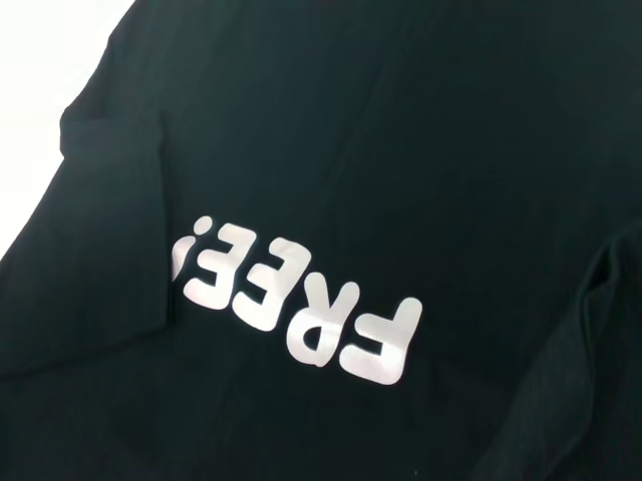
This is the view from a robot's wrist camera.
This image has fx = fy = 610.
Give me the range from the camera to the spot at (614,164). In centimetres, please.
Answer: About 29.6 centimetres from the camera.
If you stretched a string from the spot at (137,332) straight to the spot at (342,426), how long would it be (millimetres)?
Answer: The distance is about 151 millimetres.
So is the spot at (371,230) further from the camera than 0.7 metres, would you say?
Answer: no
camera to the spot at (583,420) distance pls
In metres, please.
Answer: Estimated at 0.258 metres.
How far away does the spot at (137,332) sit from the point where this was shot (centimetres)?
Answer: Roughly 37.8 centimetres from the viewpoint.
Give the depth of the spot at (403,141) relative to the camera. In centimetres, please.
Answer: Its depth is about 35.3 centimetres.
